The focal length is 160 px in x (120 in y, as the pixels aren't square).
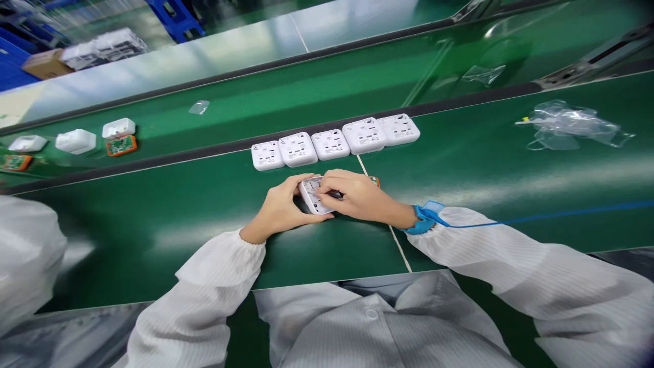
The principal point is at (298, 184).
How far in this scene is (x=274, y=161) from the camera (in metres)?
0.32

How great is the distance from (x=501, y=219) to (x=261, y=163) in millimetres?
430

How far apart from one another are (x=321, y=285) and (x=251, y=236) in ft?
0.77

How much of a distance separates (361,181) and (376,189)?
27 millimetres

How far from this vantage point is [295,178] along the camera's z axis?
24.7 centimetres

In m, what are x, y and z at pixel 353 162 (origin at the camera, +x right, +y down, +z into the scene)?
(0.109, -0.058, 0.321)

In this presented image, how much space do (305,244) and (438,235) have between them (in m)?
0.19

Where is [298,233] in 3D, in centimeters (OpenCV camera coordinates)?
(-0.1, 11.3, 28.3)

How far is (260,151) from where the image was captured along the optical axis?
333mm

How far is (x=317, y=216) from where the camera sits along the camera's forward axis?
0.25 m

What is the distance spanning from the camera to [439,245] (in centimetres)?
19.8

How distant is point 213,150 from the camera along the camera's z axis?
374 mm

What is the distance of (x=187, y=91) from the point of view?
0.48m

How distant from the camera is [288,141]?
317 millimetres

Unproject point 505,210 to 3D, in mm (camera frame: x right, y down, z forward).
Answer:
(336, 56, 261)

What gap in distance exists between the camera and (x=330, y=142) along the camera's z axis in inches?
12.37
